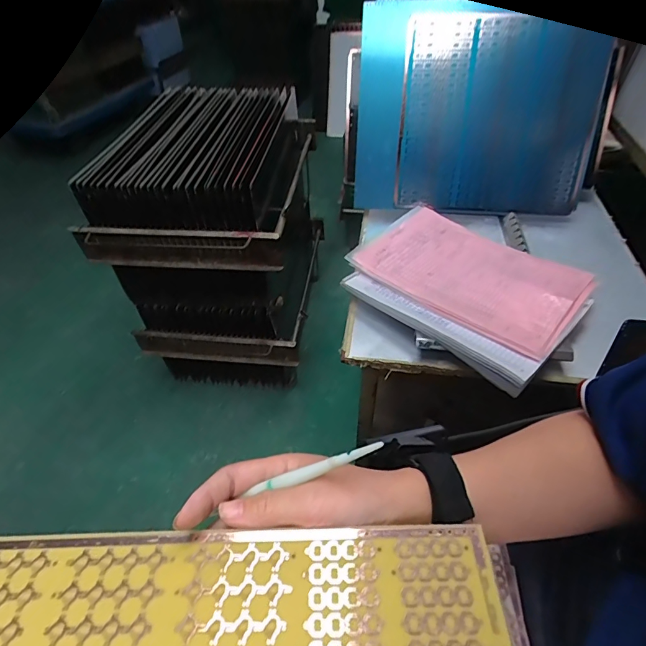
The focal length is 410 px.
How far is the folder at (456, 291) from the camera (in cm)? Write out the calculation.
Endpoints: (385, 230), (571, 322)
Actual size ~ 32.5 cm
Size in pixels = sqrt((571 - 385)**2 + (322 - 230)**2) = 208 px
Distance = focal length * actual size / size in pixels = 410 * 32.5 / 208 = 64.1 cm
